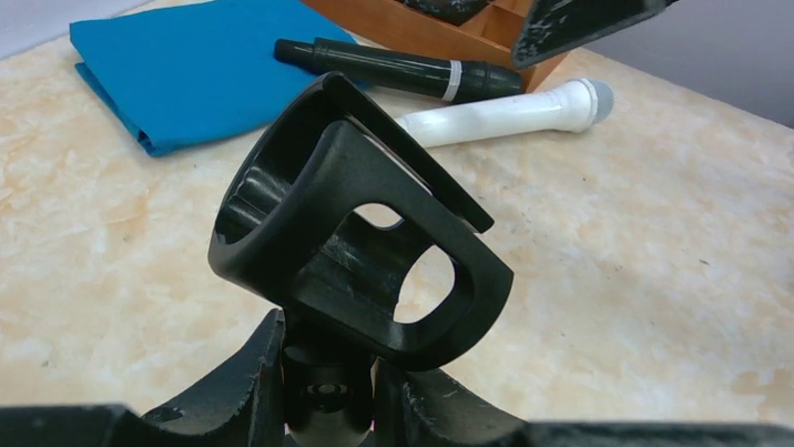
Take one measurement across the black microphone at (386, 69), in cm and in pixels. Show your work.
Physical size ≈ 23.6 cm
Opposite edges: (273, 54), (522, 89)
Size in the image = √((522 - 273)² + (89 - 54)²) = 251 px
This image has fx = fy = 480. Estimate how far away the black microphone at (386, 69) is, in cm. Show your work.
Depth = focal length × physical size / size in the image = 480 × 23.6 / 251 = 45.1 cm
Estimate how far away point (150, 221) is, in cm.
34.8
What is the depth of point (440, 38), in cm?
49.1
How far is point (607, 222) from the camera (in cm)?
39.6
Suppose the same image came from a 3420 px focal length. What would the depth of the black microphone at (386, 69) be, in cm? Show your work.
Depth = focal length × physical size / size in the image = 3420 × 23.6 / 251 = 321.6 cm
